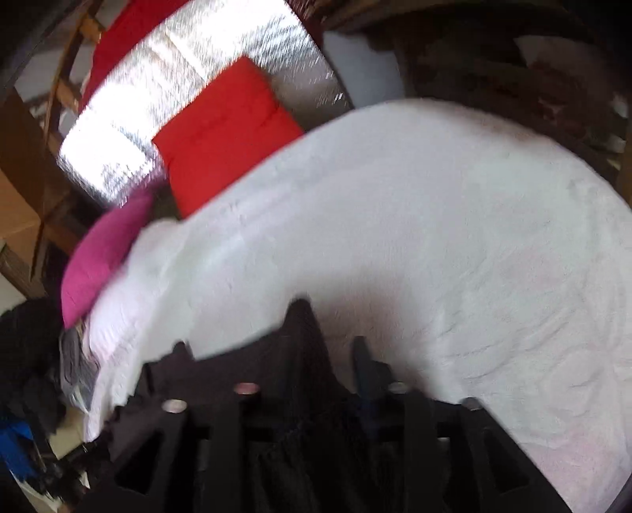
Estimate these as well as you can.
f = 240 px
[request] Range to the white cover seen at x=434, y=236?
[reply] about 16.7 cm
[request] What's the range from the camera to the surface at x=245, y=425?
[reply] about 6.5 cm
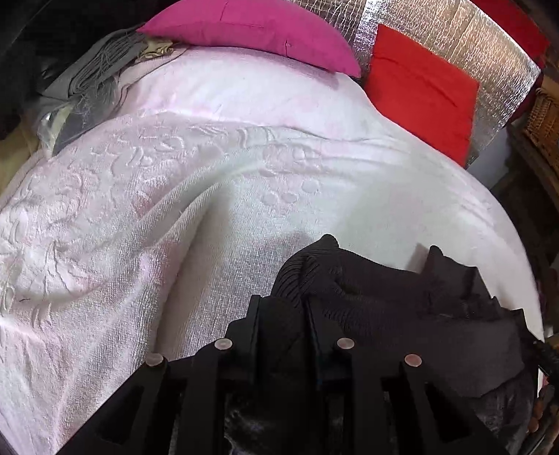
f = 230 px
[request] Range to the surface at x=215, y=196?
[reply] about 21.1 cm
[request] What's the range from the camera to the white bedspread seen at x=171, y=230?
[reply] about 17.1 cm
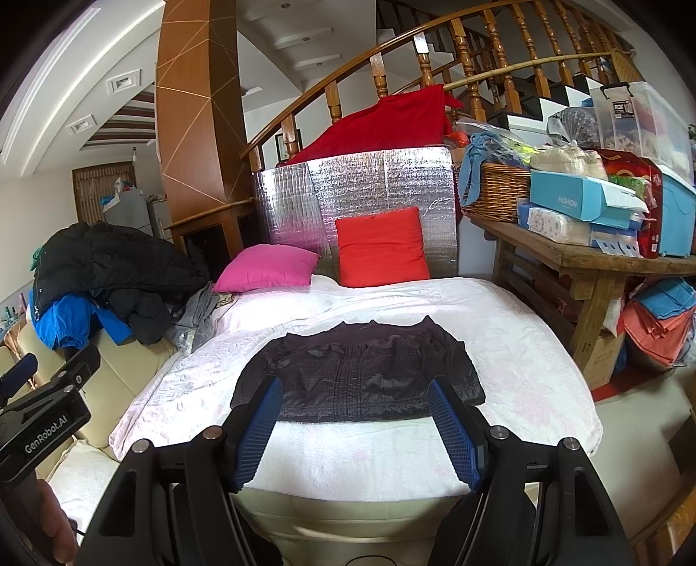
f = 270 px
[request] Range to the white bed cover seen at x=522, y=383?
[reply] about 49.2 cm
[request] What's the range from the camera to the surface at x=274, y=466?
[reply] about 43.0 cm
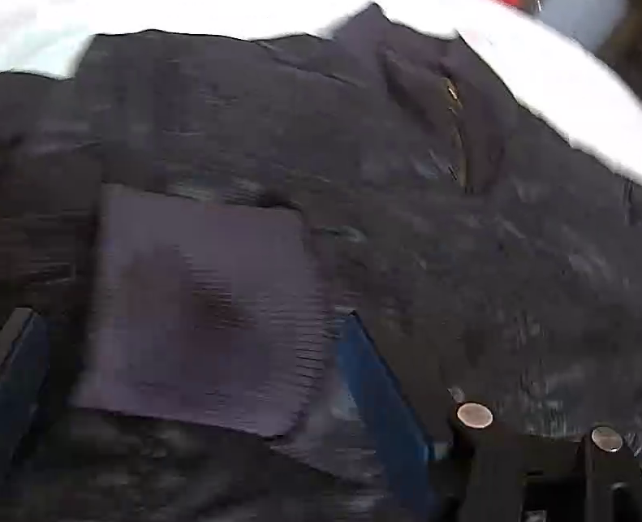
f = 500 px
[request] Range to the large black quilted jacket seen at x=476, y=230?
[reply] about 28.7 cm
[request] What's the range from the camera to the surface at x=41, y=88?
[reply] about 21.0 cm
